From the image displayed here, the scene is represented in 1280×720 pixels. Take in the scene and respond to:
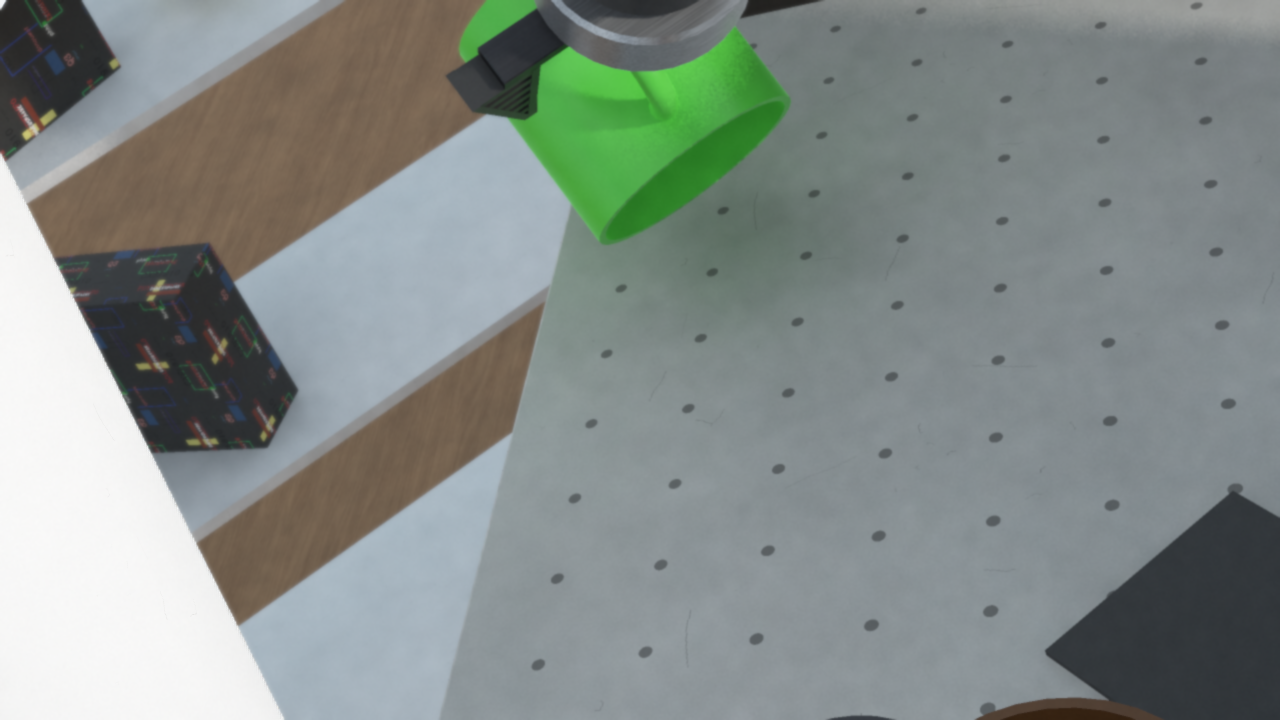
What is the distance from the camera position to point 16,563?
335 mm

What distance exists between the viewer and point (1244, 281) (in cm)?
74.4

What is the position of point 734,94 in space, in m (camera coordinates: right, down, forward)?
(0.034, -0.095, 0.784)

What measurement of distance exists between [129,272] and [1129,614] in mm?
1039

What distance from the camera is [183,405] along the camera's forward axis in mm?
1585

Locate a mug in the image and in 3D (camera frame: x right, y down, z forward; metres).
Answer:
[639,125], at (0.000, -0.083, 0.778)

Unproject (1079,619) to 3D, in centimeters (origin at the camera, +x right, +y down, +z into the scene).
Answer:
(13.3, 7.8, 66.1)

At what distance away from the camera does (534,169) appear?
1.746 meters

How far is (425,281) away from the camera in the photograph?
1.683 m

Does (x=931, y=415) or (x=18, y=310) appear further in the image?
(x=931, y=415)

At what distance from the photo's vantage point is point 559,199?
1703 millimetres

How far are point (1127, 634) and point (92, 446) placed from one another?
1.264ft

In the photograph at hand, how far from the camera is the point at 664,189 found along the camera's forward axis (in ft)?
2.822

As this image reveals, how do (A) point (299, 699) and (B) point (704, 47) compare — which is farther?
(A) point (299, 699)

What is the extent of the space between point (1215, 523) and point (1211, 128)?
0.658 feet

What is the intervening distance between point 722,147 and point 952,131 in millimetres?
91

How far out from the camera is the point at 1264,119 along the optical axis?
0.804 meters

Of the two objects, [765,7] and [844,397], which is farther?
[765,7]
